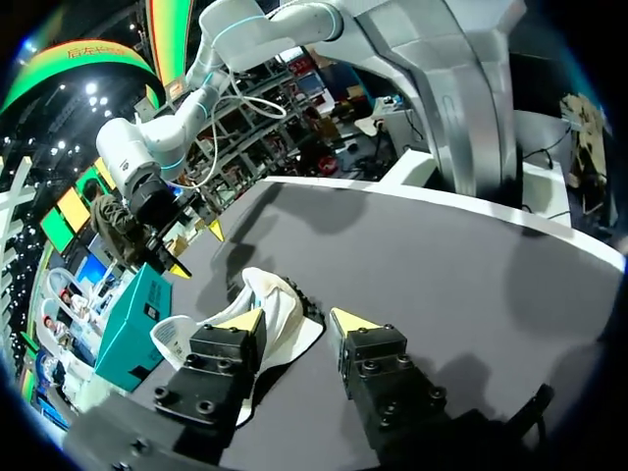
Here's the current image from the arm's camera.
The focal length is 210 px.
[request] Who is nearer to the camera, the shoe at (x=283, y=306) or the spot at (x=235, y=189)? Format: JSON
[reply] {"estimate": "shoe at (x=283, y=306)"}
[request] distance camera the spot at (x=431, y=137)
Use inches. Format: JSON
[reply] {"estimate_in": 21.4}
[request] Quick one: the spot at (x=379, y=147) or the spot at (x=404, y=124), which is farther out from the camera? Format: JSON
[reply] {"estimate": "spot at (x=379, y=147)"}
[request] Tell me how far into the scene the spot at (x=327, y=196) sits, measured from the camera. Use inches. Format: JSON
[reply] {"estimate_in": 20.6}
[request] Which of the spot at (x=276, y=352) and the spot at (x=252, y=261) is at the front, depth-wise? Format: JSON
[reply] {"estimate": "spot at (x=276, y=352)"}
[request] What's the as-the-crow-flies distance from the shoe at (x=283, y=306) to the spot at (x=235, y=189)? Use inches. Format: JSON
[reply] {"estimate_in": 89.5}
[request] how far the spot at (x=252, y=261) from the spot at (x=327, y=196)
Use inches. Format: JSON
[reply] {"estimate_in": 9.7}
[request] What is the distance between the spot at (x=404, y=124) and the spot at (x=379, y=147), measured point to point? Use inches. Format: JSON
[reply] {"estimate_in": 56.3}
